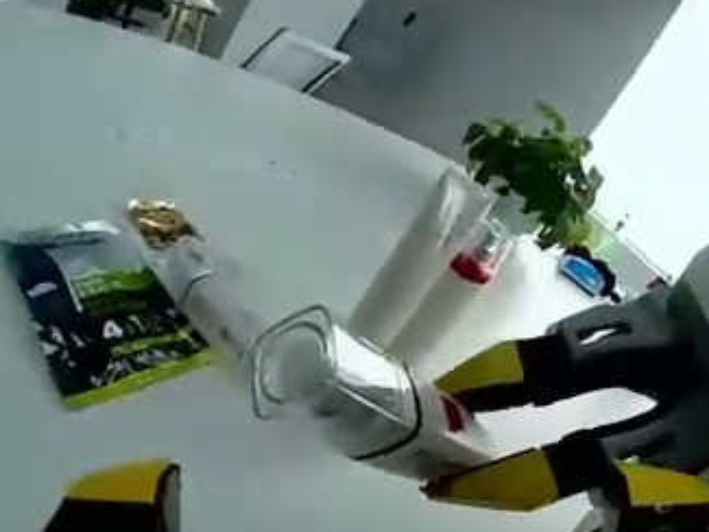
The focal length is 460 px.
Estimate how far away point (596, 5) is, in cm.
239.8
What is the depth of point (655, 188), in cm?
221.9
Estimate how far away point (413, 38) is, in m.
3.216
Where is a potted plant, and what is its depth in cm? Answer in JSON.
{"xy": [537, 173], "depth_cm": 100.7}
